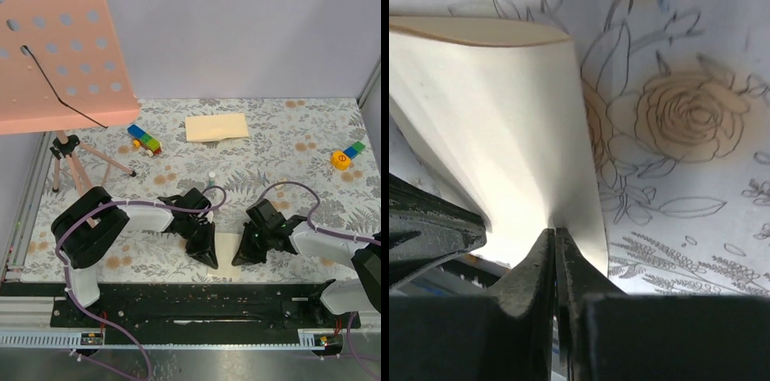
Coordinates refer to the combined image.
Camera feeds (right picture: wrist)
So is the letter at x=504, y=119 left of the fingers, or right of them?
Left.
